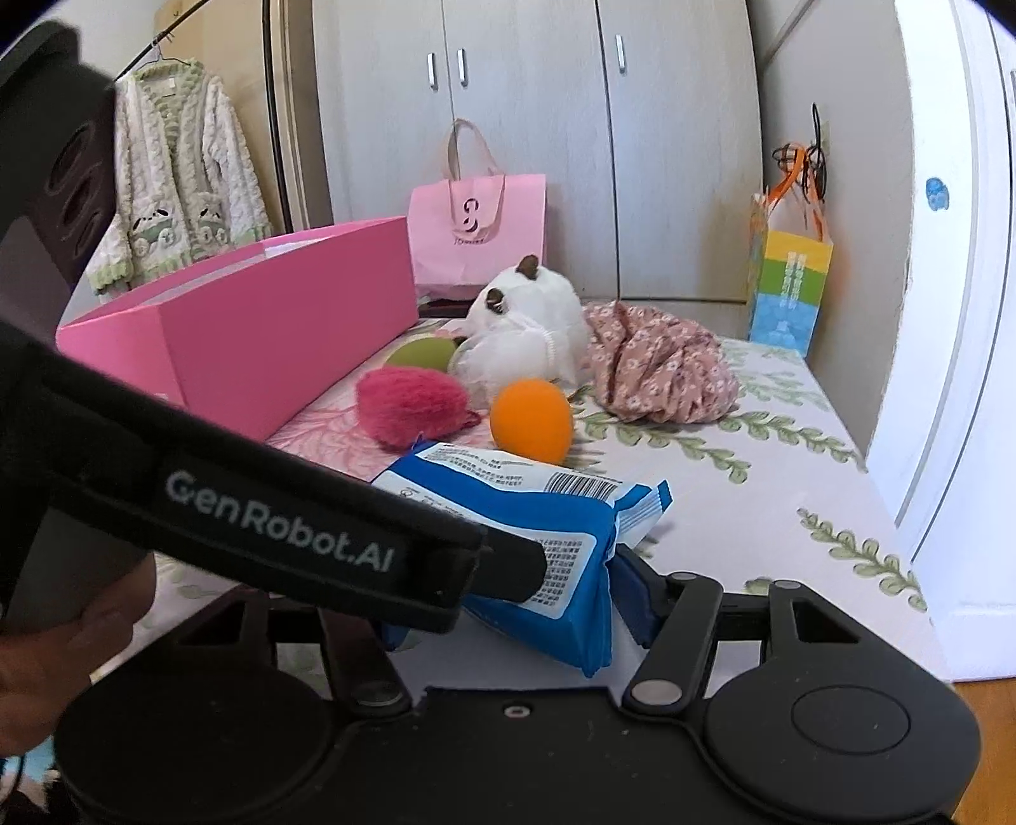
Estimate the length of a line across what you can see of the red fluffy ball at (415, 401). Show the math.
True span ≈ 5.9 cm
Edges: (358, 418), (463, 388)
Span in pixels = sqrt((463 - 358)^2 + (418 - 388)^2) = 109 px
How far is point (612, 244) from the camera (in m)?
0.99
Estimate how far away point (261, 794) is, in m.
0.04
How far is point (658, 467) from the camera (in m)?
0.22
